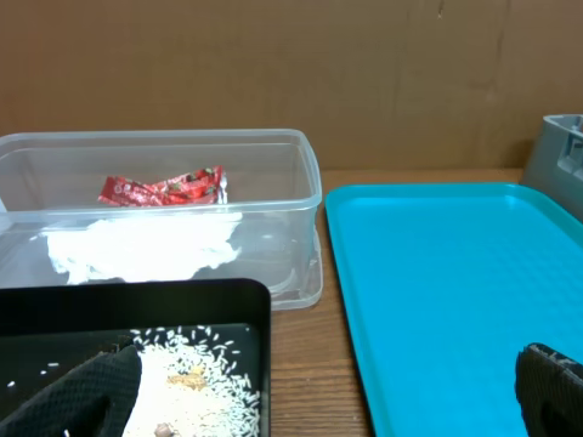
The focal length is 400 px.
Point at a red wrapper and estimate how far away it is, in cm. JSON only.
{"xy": [196, 187], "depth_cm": 45.0}
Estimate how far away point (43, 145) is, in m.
0.412
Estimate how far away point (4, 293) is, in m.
0.289
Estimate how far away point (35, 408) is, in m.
0.063
